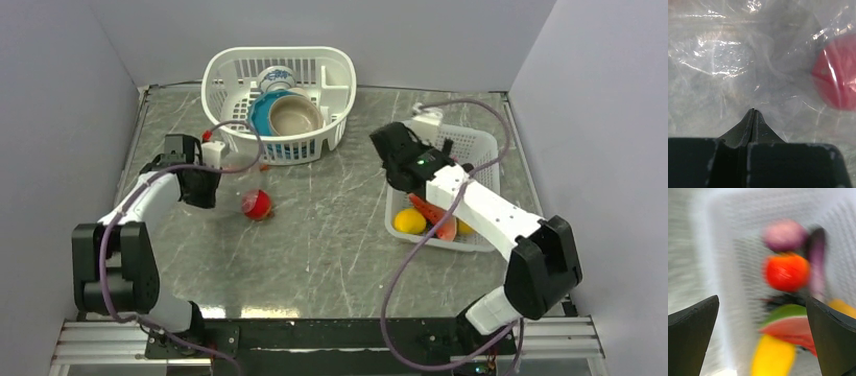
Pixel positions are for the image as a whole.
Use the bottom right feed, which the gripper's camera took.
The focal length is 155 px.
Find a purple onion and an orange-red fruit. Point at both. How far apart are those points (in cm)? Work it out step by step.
Purple onion: pixel (784, 235), depth: about 26.9 cm
Orange-red fruit: pixel (787, 271), depth: about 25.5 cm
Difference in the image plane: about 6.4 cm
Depth difference = 26.9 - 25.5 = 1.4 cm
Total distance = sqrt(difference in the image plane^2 + depth difference^2) = sqrt(6.4^2 + 1.4^2) = 6.6 cm
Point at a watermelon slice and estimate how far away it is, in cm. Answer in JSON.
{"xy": [789, 326], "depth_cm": 22.8}
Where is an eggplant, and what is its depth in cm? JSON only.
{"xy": [817, 252], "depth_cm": 28.4}
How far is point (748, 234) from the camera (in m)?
0.326
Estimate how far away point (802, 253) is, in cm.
31.1
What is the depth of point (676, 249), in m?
0.316
